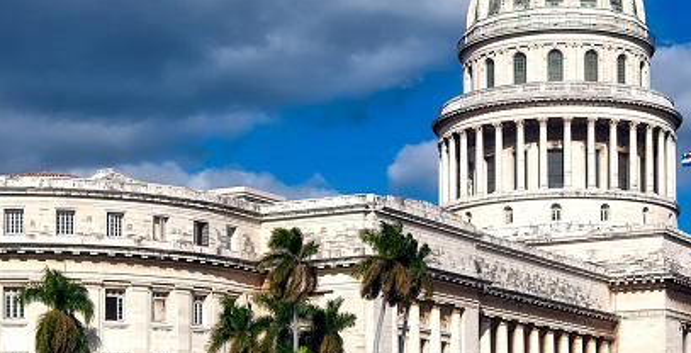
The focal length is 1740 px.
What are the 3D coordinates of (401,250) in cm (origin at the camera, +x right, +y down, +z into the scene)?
(248, 327, 7687)

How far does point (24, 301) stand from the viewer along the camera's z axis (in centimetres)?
7662

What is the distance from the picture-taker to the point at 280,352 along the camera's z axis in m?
74.2

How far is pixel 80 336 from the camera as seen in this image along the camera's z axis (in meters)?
75.0

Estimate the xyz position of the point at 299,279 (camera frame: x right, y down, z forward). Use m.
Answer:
(-2.02, 4.56, 77.36)

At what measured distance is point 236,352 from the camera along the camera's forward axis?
7852 cm

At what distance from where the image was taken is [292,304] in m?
77.6

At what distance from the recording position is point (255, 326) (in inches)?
3073

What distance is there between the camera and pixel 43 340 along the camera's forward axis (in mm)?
74128

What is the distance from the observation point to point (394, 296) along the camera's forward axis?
76.5 meters

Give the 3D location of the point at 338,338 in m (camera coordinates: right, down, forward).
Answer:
(-0.30, 7.20, 77.32)

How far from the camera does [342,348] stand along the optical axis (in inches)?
3093
